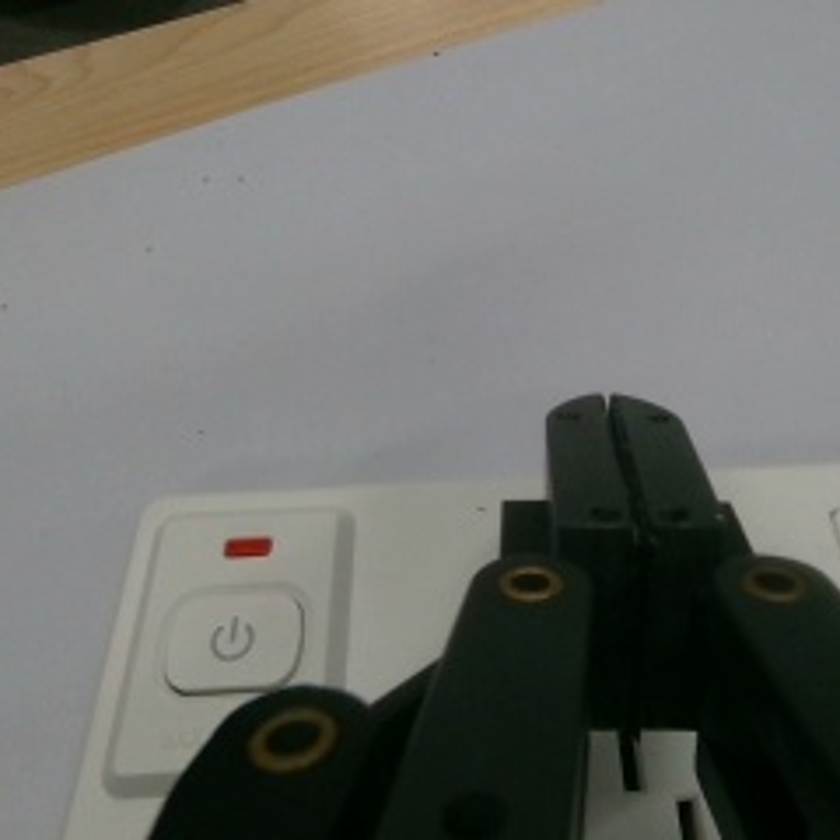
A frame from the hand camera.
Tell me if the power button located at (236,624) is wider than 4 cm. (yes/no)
No.

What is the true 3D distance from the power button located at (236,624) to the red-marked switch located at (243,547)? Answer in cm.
Approximately 1.1 cm.

